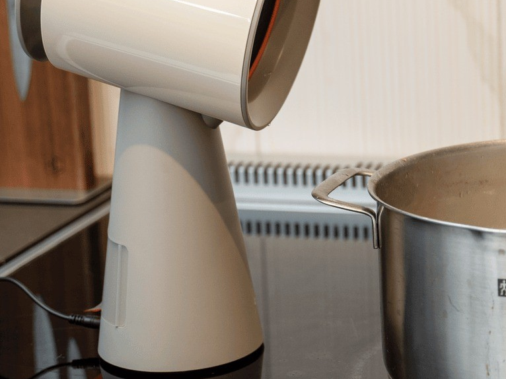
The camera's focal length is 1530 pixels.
Input: What's the camera depth reading for the pot side handle at (343, 203)?
A. 407 millimetres
B. 611 millimetres
C. 270 millimetres
D. 920 millimetres
Output: D
Input: how far away is the beige plastic base at (174, 247) from the camera in this shot
A. 967 millimetres
B. 440 millimetres
Output: A
Input: Is the spot at (289, 35) at a shallower depth than the spot at (248, 203)?
A. No
B. Yes
Output: B
Input: What is the depth value of the spot at (266, 94)?
A. 223 millimetres
B. 365 millimetres
C. 972 millimetres
D. 595 millimetres
Output: C
Input: How far is the beige plastic base at (174, 247) away from the pot side handle at (343, 203)?
A. 444 millimetres
B. 232 millimetres
C. 122 millimetres
D. 64 millimetres
Output: C
Input: depth from camera for the spot at (493, 167)
A. 2110 millimetres
B. 1037 millimetres
Output: B
